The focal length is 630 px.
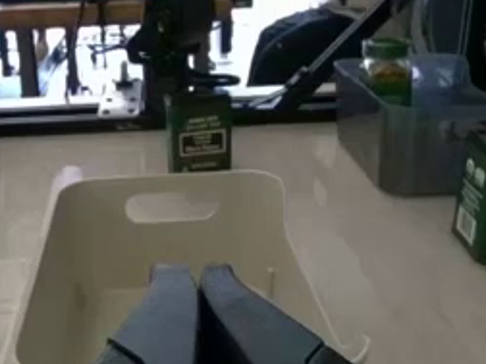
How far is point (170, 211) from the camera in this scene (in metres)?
0.459

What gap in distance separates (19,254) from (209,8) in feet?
1.176

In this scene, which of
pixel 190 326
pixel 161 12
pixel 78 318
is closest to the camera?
pixel 190 326

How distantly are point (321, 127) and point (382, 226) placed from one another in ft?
0.805

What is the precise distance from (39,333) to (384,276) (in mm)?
277

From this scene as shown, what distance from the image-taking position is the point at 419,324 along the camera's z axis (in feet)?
1.395

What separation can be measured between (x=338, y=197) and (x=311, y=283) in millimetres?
275

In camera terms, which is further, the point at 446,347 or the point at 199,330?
the point at 446,347

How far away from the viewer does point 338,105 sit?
0.725 meters

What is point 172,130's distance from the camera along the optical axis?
0.583 metres

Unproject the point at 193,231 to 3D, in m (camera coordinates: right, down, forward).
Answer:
(-0.033, 0.033, 0.412)

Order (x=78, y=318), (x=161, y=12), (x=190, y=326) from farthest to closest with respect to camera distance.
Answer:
(x=161, y=12)
(x=78, y=318)
(x=190, y=326)

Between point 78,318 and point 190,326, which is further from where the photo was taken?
point 78,318

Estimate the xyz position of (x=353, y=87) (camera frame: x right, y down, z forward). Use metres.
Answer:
(0.107, -0.094, 0.654)

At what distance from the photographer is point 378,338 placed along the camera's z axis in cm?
41.0

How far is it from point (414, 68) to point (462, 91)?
2.34 inches

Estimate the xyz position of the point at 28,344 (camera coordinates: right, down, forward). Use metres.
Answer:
(-0.092, 0.070, 0.256)

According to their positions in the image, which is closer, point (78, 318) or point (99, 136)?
point (78, 318)

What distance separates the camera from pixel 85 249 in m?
0.397

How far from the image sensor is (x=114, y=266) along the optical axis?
0.406 metres

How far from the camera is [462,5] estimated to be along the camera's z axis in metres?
0.765

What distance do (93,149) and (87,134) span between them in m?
0.060

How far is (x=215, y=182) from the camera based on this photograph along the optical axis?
404mm
